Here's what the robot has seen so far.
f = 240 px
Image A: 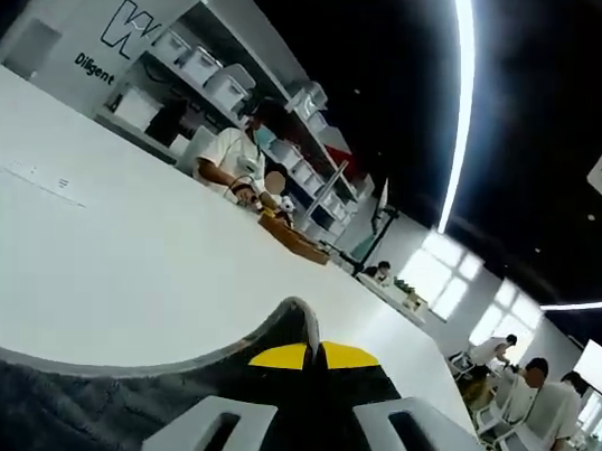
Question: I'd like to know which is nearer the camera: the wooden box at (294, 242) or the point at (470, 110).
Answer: the wooden box at (294, 242)

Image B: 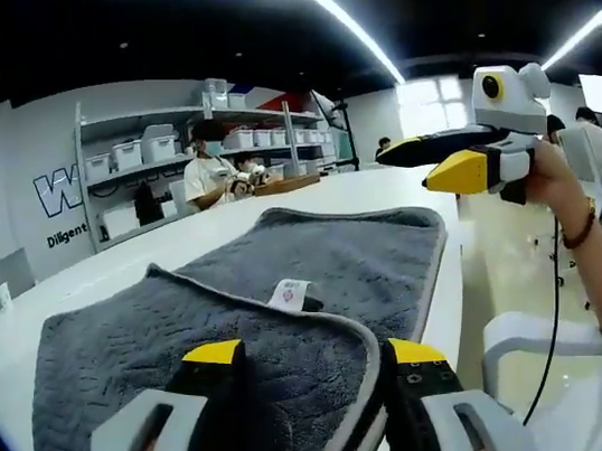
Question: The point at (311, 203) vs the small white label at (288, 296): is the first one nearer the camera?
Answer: nope

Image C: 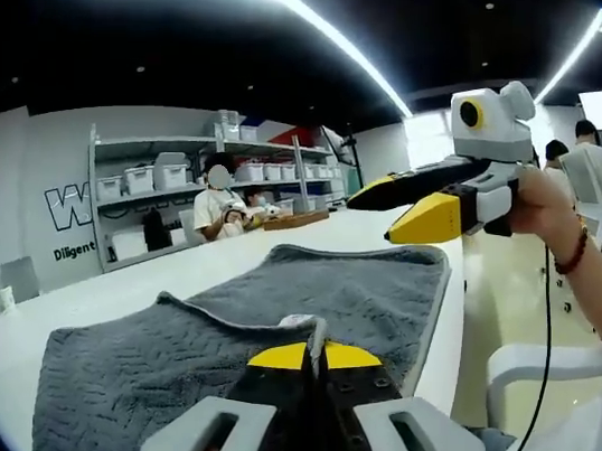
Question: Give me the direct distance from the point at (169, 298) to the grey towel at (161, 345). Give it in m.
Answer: ~0.12 m

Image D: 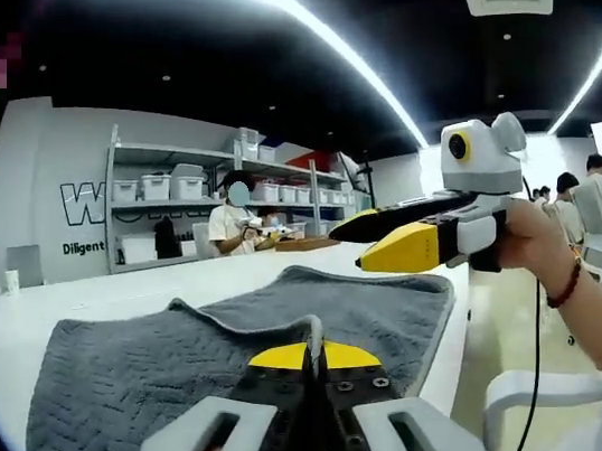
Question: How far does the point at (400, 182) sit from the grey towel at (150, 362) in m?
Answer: ~5.90 m

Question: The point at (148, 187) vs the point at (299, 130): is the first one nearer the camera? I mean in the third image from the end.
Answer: yep

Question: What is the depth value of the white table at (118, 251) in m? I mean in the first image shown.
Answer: ~0.17 m

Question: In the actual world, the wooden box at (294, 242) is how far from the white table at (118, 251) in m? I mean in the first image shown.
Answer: ~0.77 m

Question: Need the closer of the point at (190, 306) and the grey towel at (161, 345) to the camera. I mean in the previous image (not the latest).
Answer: the grey towel at (161, 345)

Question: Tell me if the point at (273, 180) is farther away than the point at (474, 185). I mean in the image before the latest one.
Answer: yep

